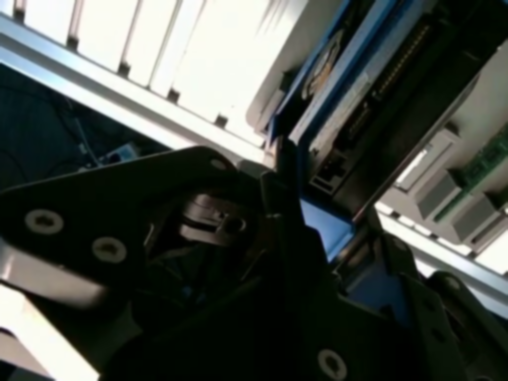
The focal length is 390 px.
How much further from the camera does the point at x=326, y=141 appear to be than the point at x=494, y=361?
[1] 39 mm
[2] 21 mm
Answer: [1]
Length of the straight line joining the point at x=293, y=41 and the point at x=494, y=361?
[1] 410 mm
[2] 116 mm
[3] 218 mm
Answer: [3]
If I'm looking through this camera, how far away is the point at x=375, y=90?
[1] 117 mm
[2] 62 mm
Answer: [1]
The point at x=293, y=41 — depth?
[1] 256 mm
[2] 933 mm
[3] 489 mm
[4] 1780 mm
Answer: [1]
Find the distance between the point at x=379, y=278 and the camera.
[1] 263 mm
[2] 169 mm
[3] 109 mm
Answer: [3]
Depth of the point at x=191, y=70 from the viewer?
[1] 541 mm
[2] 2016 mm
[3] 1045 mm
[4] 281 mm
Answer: [4]
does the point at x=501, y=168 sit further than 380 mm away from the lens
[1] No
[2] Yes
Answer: [1]
